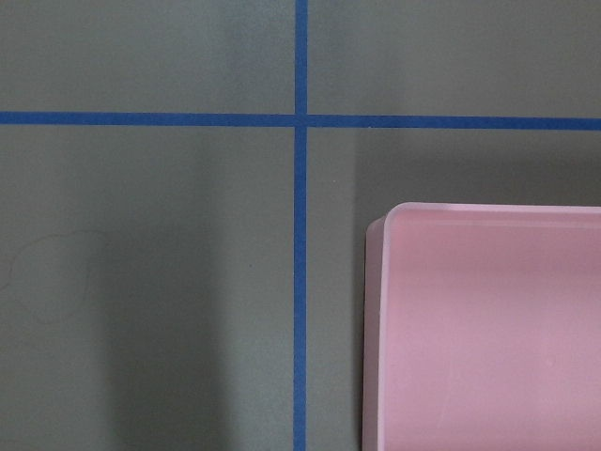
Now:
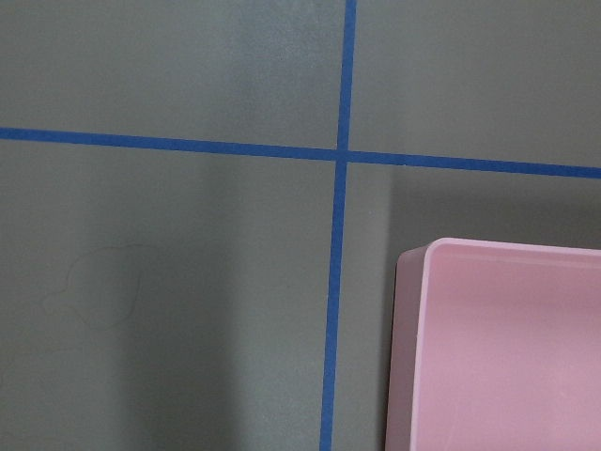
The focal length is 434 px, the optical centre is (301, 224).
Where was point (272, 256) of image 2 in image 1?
[231, 234]
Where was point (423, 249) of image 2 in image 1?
[384, 216]
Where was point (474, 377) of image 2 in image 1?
[454, 350]
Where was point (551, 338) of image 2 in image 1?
[535, 305]
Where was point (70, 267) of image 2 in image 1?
[14, 259]
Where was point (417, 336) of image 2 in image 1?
[380, 313]
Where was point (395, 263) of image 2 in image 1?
[365, 234]
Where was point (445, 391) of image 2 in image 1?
[423, 366]
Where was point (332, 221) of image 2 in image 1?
[294, 193]
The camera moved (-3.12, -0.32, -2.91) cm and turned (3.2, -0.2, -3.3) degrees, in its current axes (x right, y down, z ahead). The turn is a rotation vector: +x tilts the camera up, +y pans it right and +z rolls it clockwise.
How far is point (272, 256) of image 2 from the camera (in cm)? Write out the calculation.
Match in image 1: (231, 234)
Lens distortion: small
With the camera's turn undone = (231, 234) rotated by (-3.2, 0.2, 3.3) degrees = (231, 254)
Parallax in x = 231 - 272 = -41 px
Pixels from centre = 231 - 301 = -70 px
Depth = (focal length * move right - pixels from centre * move ahead) / parallax = (434 * (-3.12) - (-70) * (-2.91)) / (-41) = (-1354.08 - 203.7) / (-41) = -1557.78 / (-41) = 38.0 cm
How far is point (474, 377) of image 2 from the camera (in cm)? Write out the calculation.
Match in image 1: (454, 350)
Lens distortion: small
With the camera's turn undone = (454, 350) rotated by (-3.2, 0.2, 3.3) degrees = (450, 386)
Parallax in x = 450 - 474 = -24 px
Pixels from centre = 450 - 301 = 149 px
Depth = (focal length * move right - pixels from centre * move ahead) / parallax = (434 * (-3.12) - 149 * (-2.91)) / (-24) = (-1354.08 - (-433.59)) / (-24) = -920.49 / (-24) = 38.4 cm
